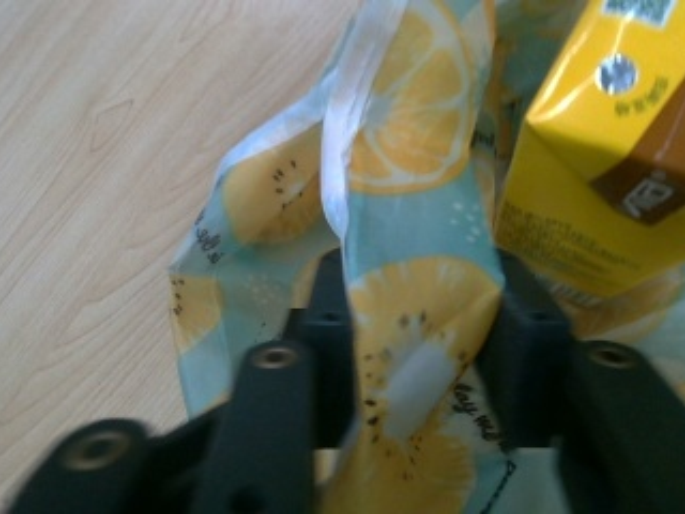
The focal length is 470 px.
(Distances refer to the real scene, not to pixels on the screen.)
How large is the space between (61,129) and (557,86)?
242mm

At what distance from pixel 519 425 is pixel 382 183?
4.9cm

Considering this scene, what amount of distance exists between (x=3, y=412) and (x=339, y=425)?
0.656 feet

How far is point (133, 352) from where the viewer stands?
20.1 cm

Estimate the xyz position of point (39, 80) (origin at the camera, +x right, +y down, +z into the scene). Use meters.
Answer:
(-0.157, -0.092, 0.248)

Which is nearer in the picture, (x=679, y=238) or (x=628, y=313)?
(x=679, y=238)

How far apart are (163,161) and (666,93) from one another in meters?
0.20

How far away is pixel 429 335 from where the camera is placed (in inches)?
3.22

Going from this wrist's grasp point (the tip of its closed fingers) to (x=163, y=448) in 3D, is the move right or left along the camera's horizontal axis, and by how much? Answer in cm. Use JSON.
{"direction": "left", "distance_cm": 3.9}

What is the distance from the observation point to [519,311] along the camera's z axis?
77 millimetres

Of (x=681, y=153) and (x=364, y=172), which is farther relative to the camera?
(x=364, y=172)

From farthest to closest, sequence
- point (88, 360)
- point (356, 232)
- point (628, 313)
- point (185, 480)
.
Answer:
point (88, 360) → point (628, 313) → point (356, 232) → point (185, 480)

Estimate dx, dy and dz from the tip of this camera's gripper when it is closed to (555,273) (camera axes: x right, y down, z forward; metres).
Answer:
(0.042, -0.003, 0.009)

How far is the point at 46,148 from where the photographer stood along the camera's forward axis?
23.7cm

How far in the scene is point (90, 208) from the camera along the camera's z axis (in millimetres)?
222

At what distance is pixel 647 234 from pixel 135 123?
0.22 metres

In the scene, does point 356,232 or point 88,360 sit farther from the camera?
point 88,360

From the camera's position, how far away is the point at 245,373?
2.70 inches

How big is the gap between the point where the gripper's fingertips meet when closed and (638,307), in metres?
0.08

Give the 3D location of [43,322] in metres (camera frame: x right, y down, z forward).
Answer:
(-0.134, 0.029, 0.214)

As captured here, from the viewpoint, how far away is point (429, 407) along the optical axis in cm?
8.4

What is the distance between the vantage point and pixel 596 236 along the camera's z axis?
0.10m

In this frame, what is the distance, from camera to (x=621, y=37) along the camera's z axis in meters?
0.07

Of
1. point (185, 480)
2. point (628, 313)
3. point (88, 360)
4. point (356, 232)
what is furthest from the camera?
point (88, 360)

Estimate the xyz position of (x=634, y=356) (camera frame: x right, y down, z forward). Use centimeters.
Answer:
(4.5, 1.5, 7.0)

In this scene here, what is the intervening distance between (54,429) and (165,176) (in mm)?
118

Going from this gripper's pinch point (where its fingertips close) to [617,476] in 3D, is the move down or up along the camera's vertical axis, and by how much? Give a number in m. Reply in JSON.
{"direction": "down", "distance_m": 0.018}
